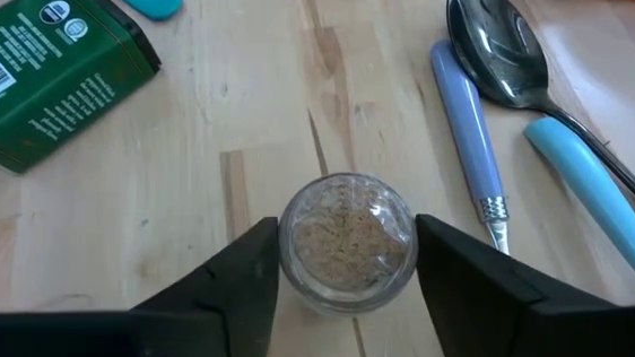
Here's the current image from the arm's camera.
Operator: Check which of the green tin @ <37, 69> and pixel <629, 120> is farther from the camera.
Robot: pixel <629, 120>
Operator: How far is pixel <240, 154> from where the picture was taken?
Robot: 16.7 cm
Operator: what depth is pixel <243, 61> at
Robot: 18.6 cm
Operator: What's the camera's distance to pixel <528, 46>?
Robot: 17.1 cm
